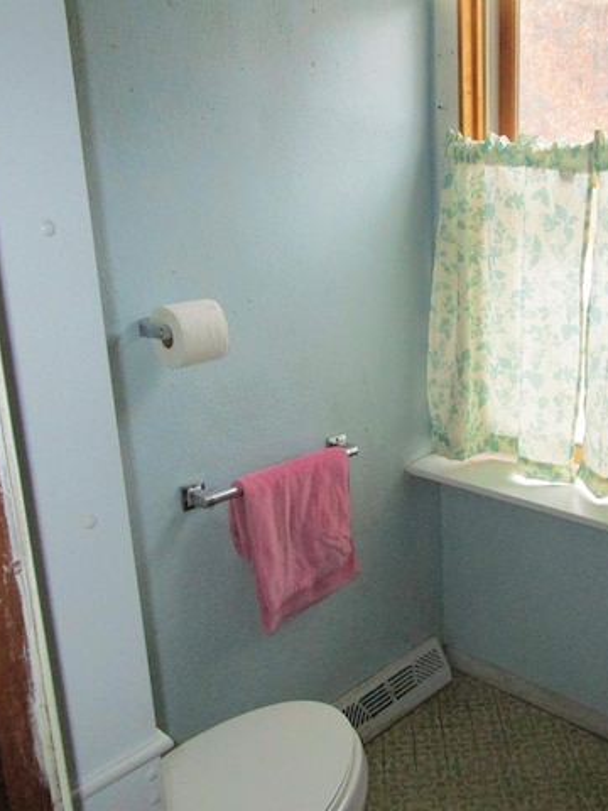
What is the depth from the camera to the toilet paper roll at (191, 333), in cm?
149.0
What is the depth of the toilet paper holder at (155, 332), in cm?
151.3
